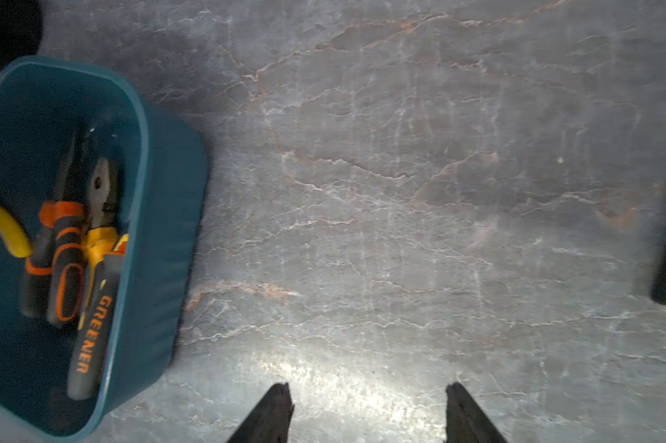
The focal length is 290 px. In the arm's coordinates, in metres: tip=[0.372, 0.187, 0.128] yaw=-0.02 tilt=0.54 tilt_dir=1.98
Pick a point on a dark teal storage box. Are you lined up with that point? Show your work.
Dark teal storage box: pixel (131, 137)
Going straight down, the gripper lands at: (405, 316)
Offset right in the image ≈ -0.245 m
Offset up in the image ≈ 0.138 m
Image right, in the arm's axes = (cos(yaw), sin(yaw)) = (cos(-0.02), sin(-0.02)) = (1.000, -0.020)
Image up, in the arm's axes = (-sin(yaw), cos(yaw)) = (0.020, 1.000)
Move = offset right × image right + offset up × image up = -0.245 × (1.000, -0.020) + 0.138 × (0.020, 1.000) = (-0.242, 0.143) m
New position = tip + move = (0.372, 0.187) + (-0.242, 0.143) = (0.130, 0.330) m
Distance to move = √((-0.242)² + 0.143²) = 0.281 m
Lined up (within 0.02 m)? 0.281 ≥ 0.02, so no
